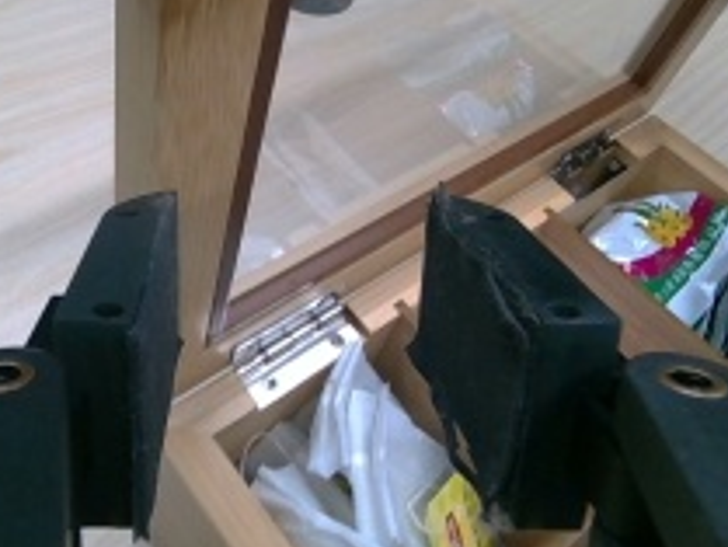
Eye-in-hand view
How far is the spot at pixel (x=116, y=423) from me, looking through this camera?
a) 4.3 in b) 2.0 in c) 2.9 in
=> c
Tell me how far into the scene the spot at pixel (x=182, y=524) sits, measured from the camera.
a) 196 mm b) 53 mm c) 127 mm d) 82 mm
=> a
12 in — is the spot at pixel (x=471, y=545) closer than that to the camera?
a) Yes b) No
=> a
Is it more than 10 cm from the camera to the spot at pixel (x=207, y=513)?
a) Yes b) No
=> a
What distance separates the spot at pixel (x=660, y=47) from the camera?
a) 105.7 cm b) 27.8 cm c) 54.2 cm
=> b
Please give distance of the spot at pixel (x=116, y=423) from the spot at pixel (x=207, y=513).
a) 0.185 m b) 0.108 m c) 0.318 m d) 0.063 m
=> b
